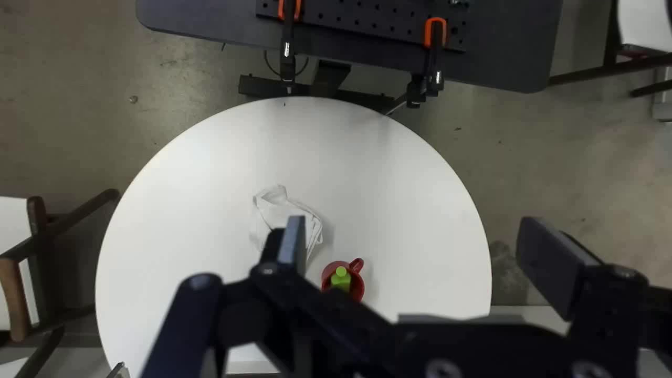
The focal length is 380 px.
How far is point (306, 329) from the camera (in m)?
0.09
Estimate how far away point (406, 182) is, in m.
0.87
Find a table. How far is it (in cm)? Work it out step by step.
Location: (398, 209)
Opposite edges: (100, 255), (467, 191)
Size in pixels = √((467 − 100)² + (255 − 191)²) = 373 px
Physical size ≈ 83.3 cm
Distance from the camera = focal length × physical size / size in pixels = 380 × 83.3 / 373 = 84.9 cm
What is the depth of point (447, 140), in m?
1.70
